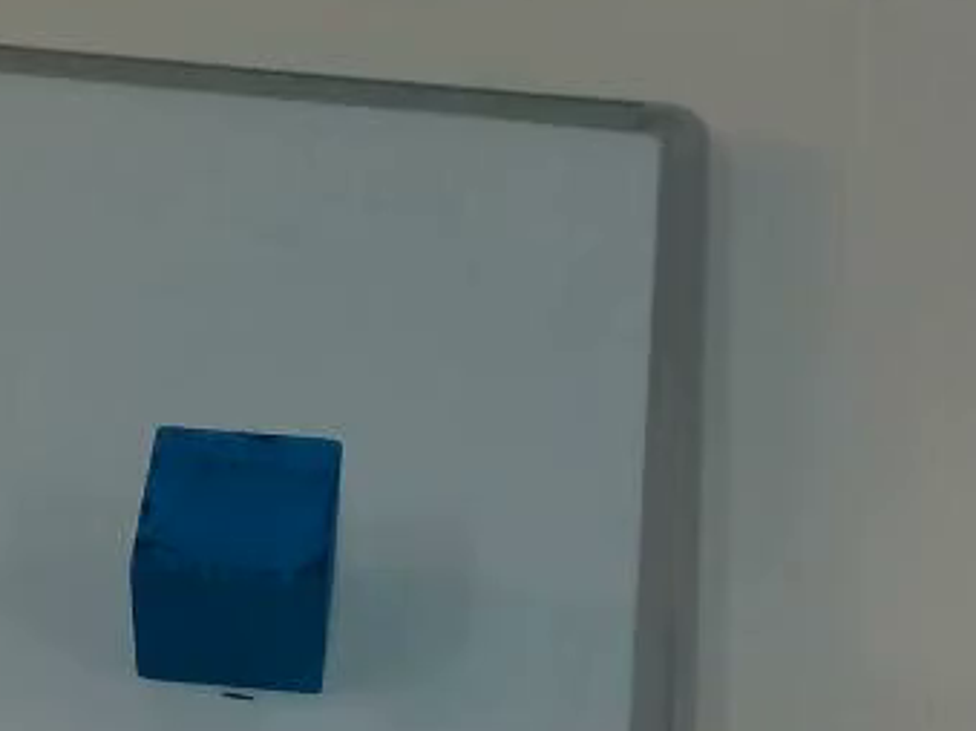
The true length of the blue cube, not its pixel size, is 6.9 cm.
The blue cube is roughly 4.9 cm across.
